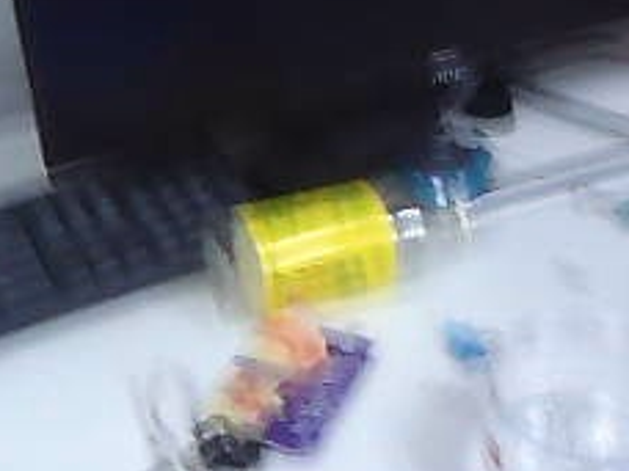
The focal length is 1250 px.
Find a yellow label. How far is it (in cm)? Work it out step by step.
Location: (326, 241)
Edge pixels: (259, 257), (394, 229)
Apparent span = sqrt((394 - 259)**2 + (257 - 229)**2) = 138 px
Actual span ~ 8.3 cm
Depth = focal length * actual span / apparent span = 1250 * 8.3 / 138 = 75.2 cm
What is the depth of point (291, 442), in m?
0.663
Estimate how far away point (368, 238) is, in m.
0.737
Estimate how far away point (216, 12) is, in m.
0.756
